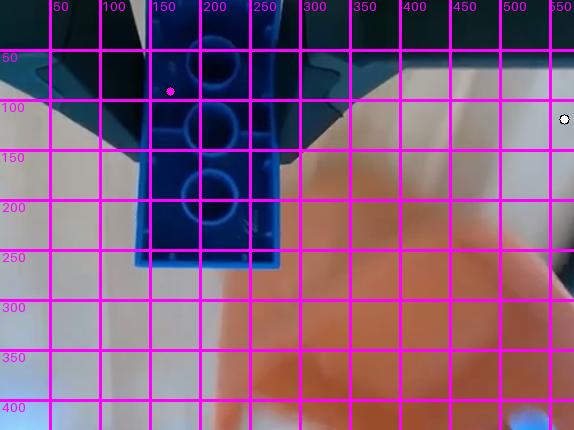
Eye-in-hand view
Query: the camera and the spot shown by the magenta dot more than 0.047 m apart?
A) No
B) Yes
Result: B
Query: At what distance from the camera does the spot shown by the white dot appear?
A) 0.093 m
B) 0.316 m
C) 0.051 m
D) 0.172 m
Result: B
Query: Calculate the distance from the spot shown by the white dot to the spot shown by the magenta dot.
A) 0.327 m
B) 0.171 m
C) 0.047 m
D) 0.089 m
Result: A
